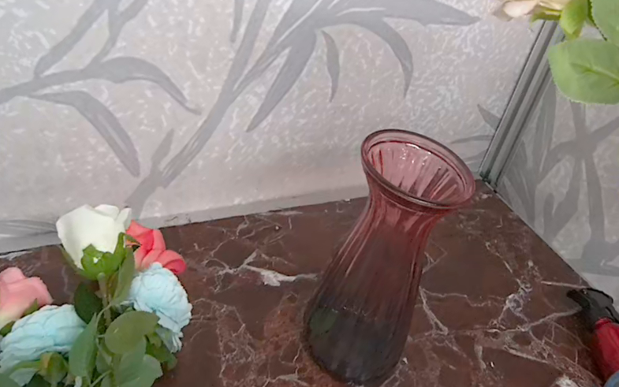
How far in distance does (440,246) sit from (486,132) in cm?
27.3

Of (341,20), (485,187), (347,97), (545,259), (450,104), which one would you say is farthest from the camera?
(485,187)

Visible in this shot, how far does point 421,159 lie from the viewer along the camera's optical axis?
0.470m

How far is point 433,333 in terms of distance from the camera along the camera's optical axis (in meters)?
0.598

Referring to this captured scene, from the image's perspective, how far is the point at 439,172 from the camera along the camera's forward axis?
462 millimetres

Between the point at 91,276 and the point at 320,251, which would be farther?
the point at 320,251

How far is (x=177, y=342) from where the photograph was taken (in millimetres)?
487

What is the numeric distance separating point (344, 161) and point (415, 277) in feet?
1.045

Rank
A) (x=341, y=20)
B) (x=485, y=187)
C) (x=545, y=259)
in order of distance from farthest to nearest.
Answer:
(x=485, y=187), (x=545, y=259), (x=341, y=20)

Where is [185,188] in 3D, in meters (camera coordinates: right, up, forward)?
(-0.148, 0.008, 0.664)

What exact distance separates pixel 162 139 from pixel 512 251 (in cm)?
49.3

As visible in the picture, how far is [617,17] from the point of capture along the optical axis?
0.259 metres

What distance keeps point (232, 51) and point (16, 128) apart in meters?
0.221

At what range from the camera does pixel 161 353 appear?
48.6 cm

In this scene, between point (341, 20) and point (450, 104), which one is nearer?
point (341, 20)

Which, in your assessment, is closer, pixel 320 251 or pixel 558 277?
pixel 320 251

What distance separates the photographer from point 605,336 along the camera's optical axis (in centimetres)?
60.2

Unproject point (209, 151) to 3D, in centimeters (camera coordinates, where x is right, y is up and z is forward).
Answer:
(-11.8, 5.0, 65.0)

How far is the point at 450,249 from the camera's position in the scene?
0.716 meters

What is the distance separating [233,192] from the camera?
702 millimetres

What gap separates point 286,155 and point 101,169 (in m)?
0.227

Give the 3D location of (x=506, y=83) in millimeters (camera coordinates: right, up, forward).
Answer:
(329, 172, 843)

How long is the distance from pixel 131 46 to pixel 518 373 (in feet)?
1.706
